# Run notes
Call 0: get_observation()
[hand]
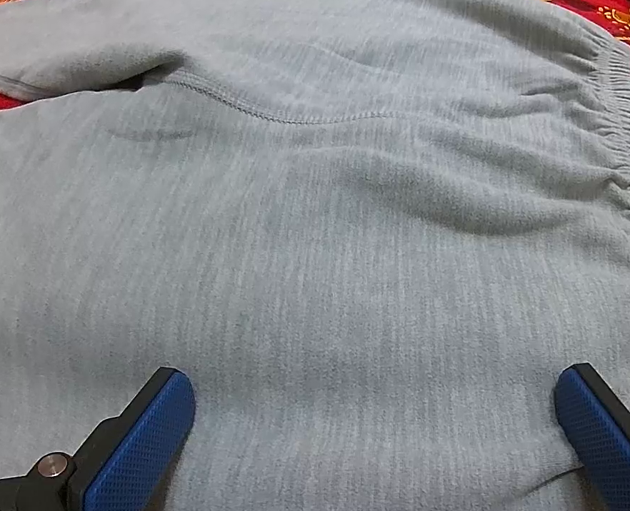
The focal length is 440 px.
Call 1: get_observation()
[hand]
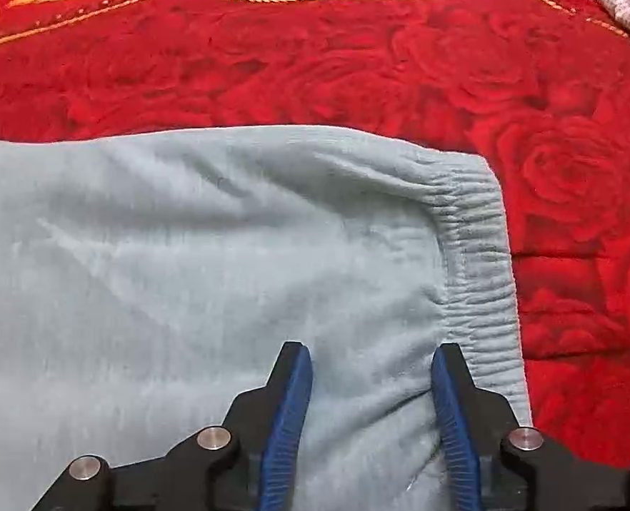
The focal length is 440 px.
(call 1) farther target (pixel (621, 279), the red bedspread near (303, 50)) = red bedspread near (303, 50)
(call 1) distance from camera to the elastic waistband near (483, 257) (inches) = 5.1
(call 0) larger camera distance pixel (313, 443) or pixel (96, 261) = pixel (96, 261)
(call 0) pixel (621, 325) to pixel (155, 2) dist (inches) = 13.0
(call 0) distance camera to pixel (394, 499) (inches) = 3.4
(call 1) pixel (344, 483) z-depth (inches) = 4.0
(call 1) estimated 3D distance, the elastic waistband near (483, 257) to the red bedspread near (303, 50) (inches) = 6.4
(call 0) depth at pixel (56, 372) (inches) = 4.2
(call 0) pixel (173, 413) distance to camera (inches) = 3.7
